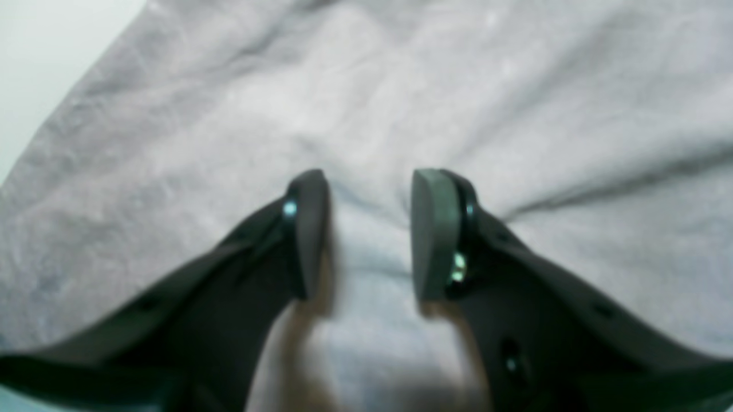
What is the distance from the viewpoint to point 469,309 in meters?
0.09

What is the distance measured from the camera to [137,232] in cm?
13.6

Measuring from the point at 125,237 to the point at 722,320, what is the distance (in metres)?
0.23

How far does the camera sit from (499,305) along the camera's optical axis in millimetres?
80

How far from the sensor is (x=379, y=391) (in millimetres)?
116

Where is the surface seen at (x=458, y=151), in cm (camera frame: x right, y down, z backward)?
(3.2, -2.2, -11.8)

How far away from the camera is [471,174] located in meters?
0.12

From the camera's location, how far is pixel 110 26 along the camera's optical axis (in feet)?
0.45

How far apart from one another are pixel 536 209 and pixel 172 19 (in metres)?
0.17

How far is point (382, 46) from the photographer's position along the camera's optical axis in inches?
4.91

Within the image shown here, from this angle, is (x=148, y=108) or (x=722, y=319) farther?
(x=148, y=108)

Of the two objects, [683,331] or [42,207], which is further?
[42,207]

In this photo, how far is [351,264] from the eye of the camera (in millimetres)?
122

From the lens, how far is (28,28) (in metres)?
0.15

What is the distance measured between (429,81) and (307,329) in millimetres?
109

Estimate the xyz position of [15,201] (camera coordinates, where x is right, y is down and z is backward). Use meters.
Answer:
(-0.169, -0.004, -0.143)

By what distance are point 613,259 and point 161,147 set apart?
18.6cm

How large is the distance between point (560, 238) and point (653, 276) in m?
0.03

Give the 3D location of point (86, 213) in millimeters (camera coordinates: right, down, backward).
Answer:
(-130, 2, -139)

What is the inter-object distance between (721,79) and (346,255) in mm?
144
